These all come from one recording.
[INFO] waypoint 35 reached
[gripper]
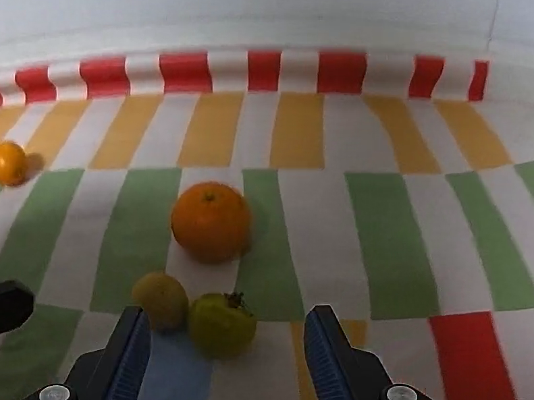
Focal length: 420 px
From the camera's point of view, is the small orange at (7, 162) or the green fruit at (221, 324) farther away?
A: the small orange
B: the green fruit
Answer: A
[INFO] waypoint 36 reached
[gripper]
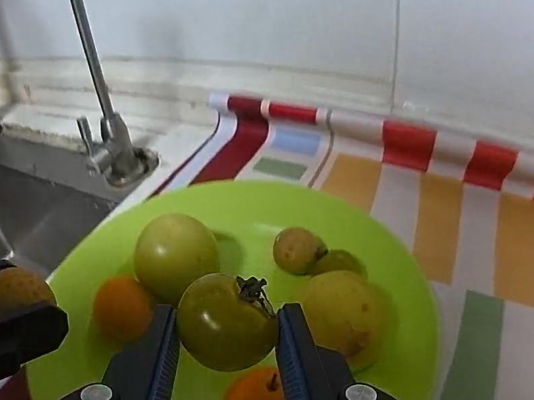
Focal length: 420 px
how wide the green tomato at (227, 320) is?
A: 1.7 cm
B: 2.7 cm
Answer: B
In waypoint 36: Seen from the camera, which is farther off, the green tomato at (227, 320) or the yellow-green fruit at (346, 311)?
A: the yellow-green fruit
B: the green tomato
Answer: A
